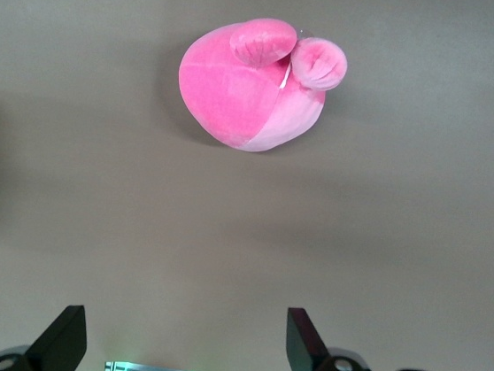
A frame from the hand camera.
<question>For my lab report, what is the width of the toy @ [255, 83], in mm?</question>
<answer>178 mm.</answer>
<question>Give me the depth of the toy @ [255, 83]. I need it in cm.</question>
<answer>35.8 cm.</answer>
